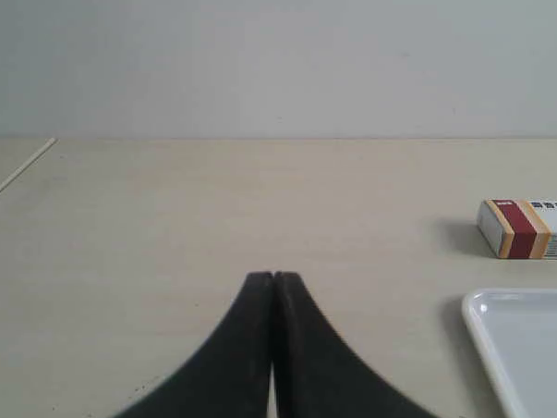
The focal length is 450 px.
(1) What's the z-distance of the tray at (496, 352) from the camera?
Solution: Close to 13.5 in.
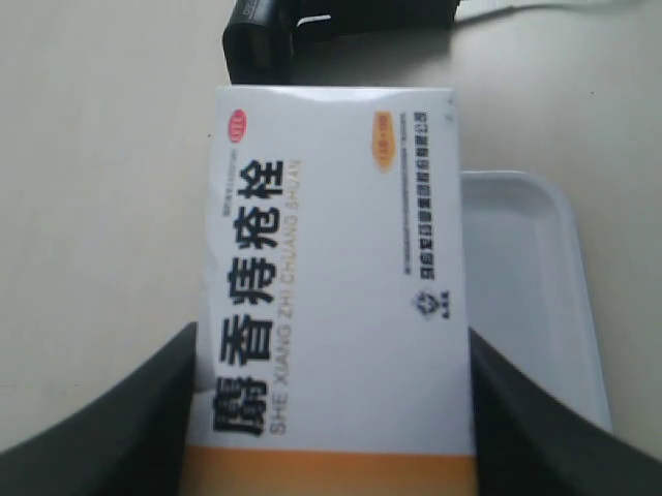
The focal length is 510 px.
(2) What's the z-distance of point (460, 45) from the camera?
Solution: Close to 13.5 in.
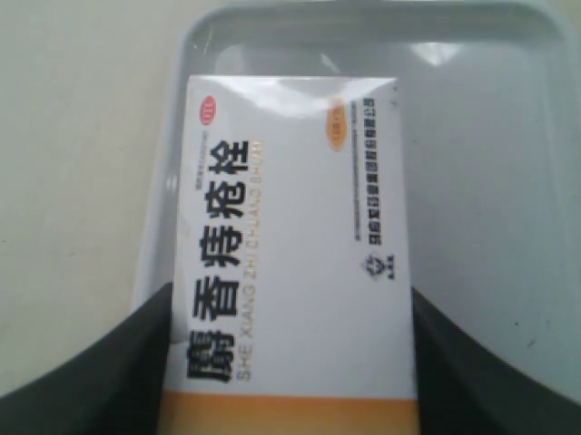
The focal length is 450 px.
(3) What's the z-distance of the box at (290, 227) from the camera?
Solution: Close to 3.8 in.
